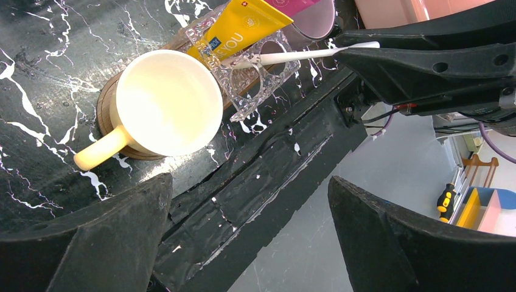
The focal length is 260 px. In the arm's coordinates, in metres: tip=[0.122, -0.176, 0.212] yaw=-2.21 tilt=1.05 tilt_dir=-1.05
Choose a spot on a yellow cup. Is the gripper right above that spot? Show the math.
Yellow cup: at (165, 106)
Going straight down, the gripper lands at: (154, 168)
Gap right in the image ≈ -0.024 m (as if seen from straight overhead; perspective puts the point's pixel right of the landing spot)
Gap up in the image ≈ 0.052 m
Image right, in the arm's axes = (cos(yaw), sin(yaw)) = (cos(-2.21), sin(-2.21)) = (-0.597, -0.803)
Image up, in the arm's axes = (-sin(yaw), cos(yaw)) = (0.803, -0.597)
Move = gap right * image right + gap up * image up = -0.024 * (-0.597, -0.803) + 0.052 * (0.803, -0.597) = (0.056, -0.012) m
New position = tip + move = (0.122, -0.176) + (0.056, -0.012) = (0.178, -0.188) m
Length of the move = sqrt(0.056^2 + (-0.012)^2) = 0.057 m
Lined up (within 0.02 m)? 0.057 >= 0.02, so no
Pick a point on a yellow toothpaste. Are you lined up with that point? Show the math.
Yellow toothpaste: at (249, 19)
Going straight down, the gripper lands at: (154, 168)
Gap right in the image ≈ 0.027 m
Gap up in the image ≈ 0.118 m
Image right, in the arm's axes = (cos(yaw), sin(yaw)) = (cos(-2.21), sin(-2.21)) = (-0.597, -0.803)
Image up, in the arm's axes = (-sin(yaw), cos(yaw)) = (0.803, -0.597)
Move = gap right * image right + gap up * image up = 0.027 * (-0.597, -0.803) + 0.118 * (0.803, -0.597) = (0.079, -0.092) m
New position = tip + move = (0.122, -0.176) + (0.079, -0.092) = (0.201, -0.268) m
Length of the move = sqrt(0.079^2 + (-0.092)^2) = 0.121 m
Lined up (within 0.02 m)? 0.121 >= 0.02, so no
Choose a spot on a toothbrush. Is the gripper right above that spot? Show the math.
Toothbrush: at (268, 59)
Going straight down, the gripper lands at: (154, 168)
Gap right in the image ≈ 0.080 m
Gap up in the image ≈ 0.113 m
Image right, in the arm's axes = (cos(yaw), sin(yaw)) = (cos(-2.21), sin(-2.21)) = (-0.597, -0.803)
Image up, in the arm's axes = (-sin(yaw), cos(yaw)) = (0.803, -0.597)
Move = gap right * image right + gap up * image up = 0.080 * (-0.597, -0.803) + 0.113 * (0.803, -0.597) = (0.043, -0.132) m
New position = tip + move = (0.122, -0.176) + (0.043, -0.132) = (0.165, -0.308) m
Length of the move = sqrt(0.043^2 + (-0.132)^2) = 0.139 m
Lined up (within 0.02 m)? 0.139 >= 0.02, so no
